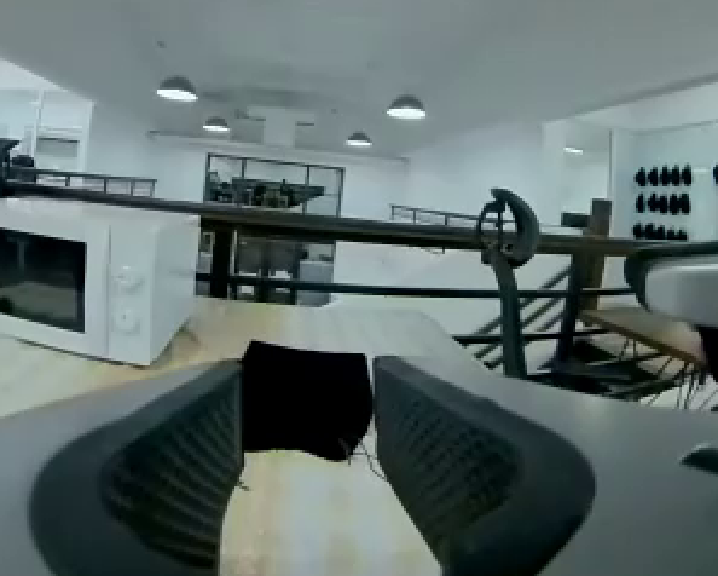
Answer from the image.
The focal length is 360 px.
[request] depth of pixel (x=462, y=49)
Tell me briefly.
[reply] The camera is 3.96 m from pixel (x=462, y=49).
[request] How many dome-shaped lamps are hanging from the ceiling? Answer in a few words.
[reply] Four dome-shaped lamps
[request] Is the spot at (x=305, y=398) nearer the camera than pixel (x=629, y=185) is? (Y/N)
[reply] Y
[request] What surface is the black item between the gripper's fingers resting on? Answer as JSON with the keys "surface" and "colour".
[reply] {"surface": "wooden tabletop", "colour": "light brown"}
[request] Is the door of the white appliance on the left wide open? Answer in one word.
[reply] No
